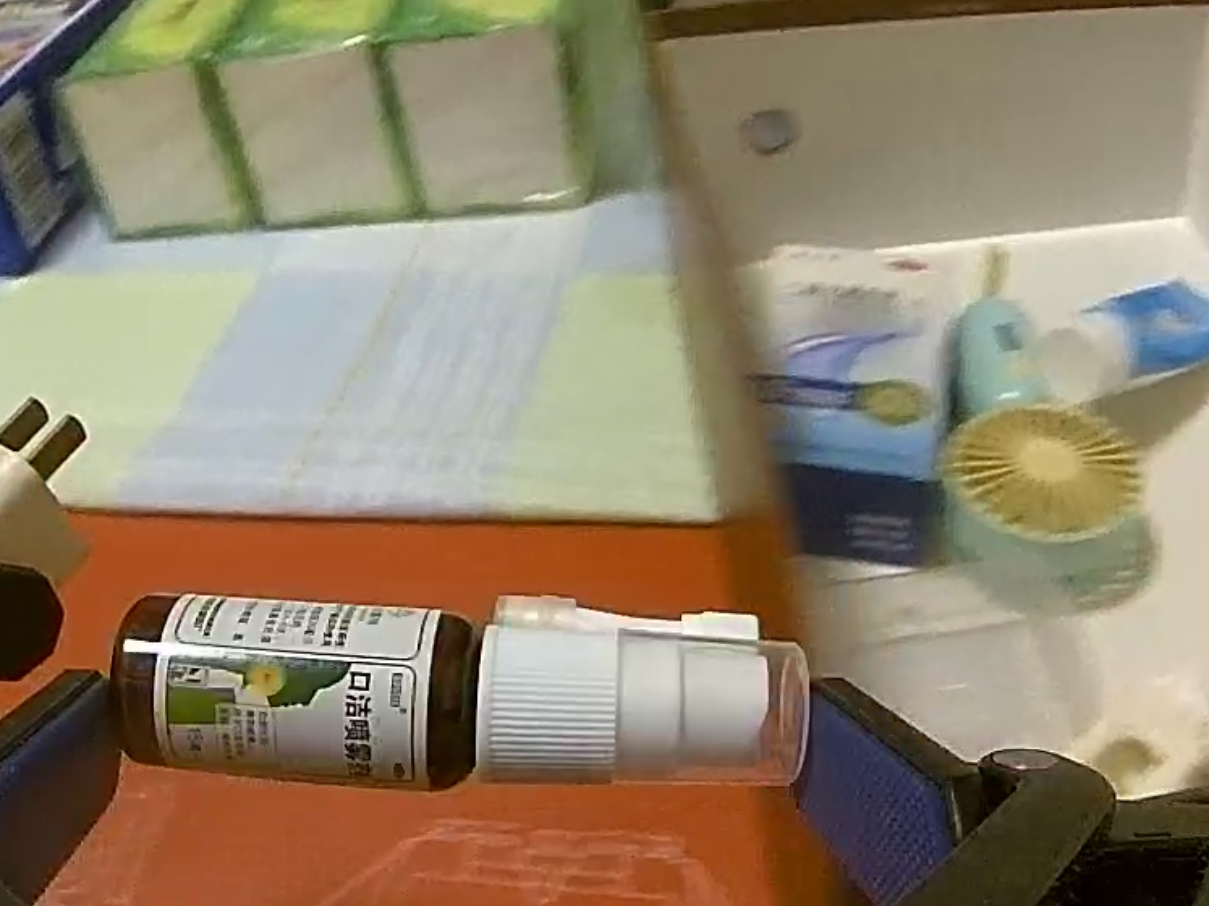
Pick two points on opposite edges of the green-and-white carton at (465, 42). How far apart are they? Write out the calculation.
Real size ≈ 9.1 cm
Endpoints: (384, 49), (592, 32)
Size in pixels = √((592 - 384)² + (49 - 32)²) = 209 px
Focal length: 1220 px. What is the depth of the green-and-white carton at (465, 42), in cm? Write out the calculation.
Depth = focal length × real size / size in pixels = 1220 × 9.1 / 209 = 53.1 cm
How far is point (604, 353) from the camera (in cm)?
46.6
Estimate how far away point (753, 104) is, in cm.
44.6
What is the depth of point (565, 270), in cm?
51.4
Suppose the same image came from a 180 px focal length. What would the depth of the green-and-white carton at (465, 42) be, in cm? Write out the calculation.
Depth = focal length × real size / size in pixels = 180 × 9.1 / 209 = 7.8 cm
